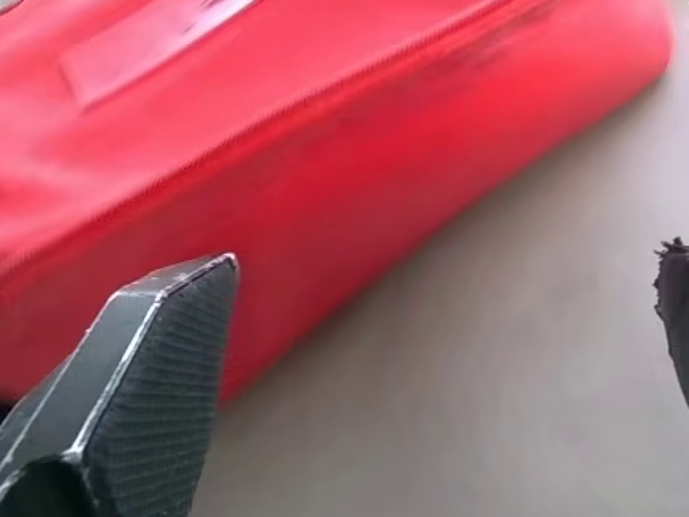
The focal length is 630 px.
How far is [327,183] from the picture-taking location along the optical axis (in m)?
0.13

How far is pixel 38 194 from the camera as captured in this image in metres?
0.15

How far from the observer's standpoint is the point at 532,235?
0.513 ft

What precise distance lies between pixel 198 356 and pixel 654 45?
0.15 meters

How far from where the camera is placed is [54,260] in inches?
4.70

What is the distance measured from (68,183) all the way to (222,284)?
0.07 m

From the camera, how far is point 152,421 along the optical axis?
7.1 cm

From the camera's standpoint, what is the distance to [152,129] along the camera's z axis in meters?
0.16

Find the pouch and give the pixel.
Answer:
[285, 80]

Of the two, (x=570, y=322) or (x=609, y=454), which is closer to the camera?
(x=609, y=454)

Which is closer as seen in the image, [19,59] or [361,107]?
[361,107]

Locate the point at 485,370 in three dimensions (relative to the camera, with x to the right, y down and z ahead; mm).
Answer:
(31, 24, 136)

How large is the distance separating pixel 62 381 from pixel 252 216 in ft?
0.20

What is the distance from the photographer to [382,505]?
0.407 feet

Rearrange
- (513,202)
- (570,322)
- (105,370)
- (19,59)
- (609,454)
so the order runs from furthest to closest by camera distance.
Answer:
(19,59) → (513,202) → (570,322) → (609,454) → (105,370)

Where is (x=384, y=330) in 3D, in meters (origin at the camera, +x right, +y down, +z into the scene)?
(0.010, 0.017, 0.149)

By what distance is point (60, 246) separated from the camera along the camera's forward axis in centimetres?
11.9

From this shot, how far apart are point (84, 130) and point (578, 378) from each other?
0.14 metres
